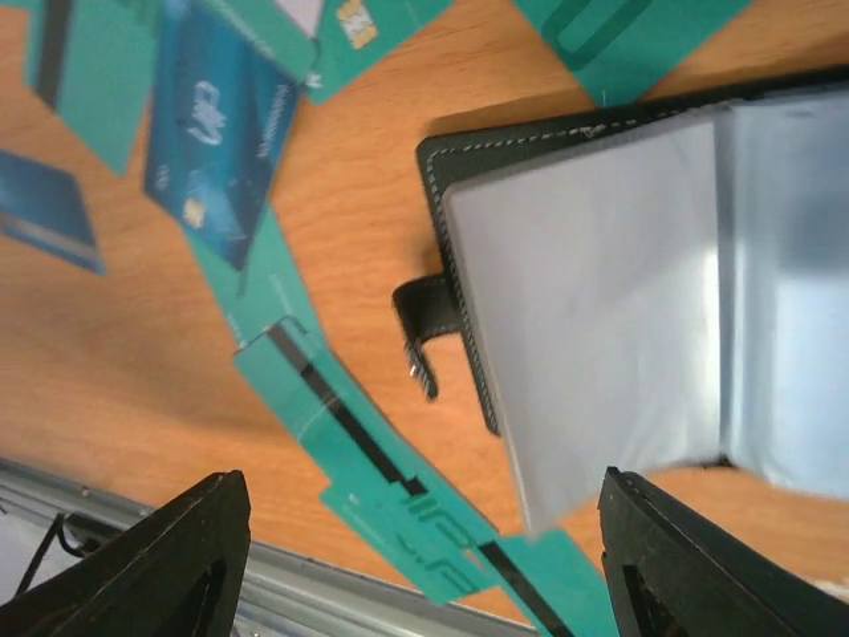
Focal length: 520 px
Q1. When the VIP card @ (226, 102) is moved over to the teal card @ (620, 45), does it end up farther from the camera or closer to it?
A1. Closer

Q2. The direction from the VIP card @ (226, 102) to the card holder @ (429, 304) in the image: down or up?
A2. Down

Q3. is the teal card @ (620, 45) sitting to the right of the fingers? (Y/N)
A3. Y

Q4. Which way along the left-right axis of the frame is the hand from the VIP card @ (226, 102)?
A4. Right

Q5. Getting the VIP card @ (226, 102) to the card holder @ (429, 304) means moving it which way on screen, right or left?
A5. Right

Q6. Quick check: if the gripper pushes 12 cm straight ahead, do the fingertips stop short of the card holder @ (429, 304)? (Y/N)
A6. N

